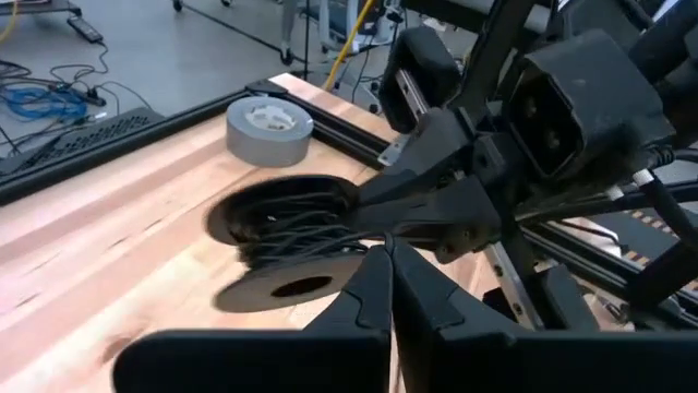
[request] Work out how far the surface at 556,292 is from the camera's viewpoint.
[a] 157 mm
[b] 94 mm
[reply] a
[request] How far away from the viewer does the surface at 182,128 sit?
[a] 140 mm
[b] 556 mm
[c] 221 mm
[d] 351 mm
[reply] b
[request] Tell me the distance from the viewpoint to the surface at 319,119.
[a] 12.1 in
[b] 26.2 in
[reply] b
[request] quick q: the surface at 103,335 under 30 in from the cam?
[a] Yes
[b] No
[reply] a
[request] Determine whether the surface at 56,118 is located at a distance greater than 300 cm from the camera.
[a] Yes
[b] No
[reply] b
